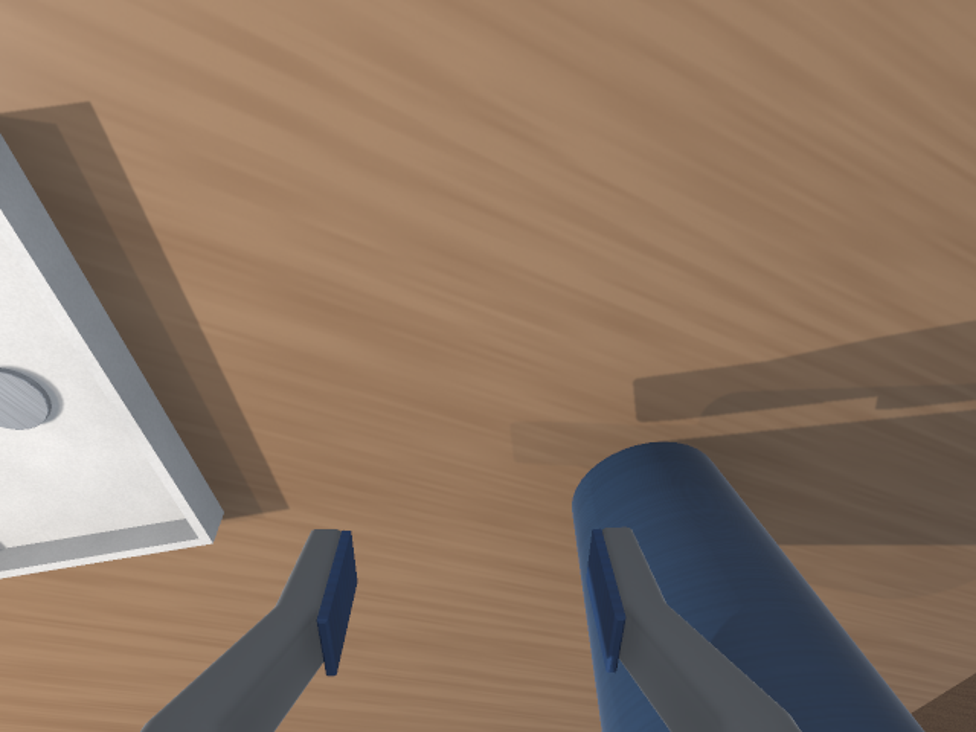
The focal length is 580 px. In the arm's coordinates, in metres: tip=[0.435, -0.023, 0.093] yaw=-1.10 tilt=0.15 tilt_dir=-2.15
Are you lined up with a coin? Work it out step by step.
Coin: at (22, 401)
Going straight down, the gripper lands at: (459, 414)
Error right in the picture ≈ -0.115 m
Error up in the picture ≈ 0.016 m
Picture right, in the arm's axes = (cos(yaw), sin(yaw)) = (cos(-1.10), sin(-1.10)) = (0.454, -0.891)
Picture up, in the arm's axes = (-sin(yaw), cos(yaw)) = (0.891, 0.454)
Move = error right × picture right + error up × picture up = -0.115 × (0.454, -0.891) + 0.016 × (0.891, 0.454) = (-0.038, 0.110) m
Goal = tip + move = (0.435, -0.023) + (-0.038, 0.110) = (0.397, 0.087) m
Length of the move = √((-0.038)² + 0.110²) = 0.116 m
Lined up (within 0.02 m)? 0.116 ≥ 0.02, so no
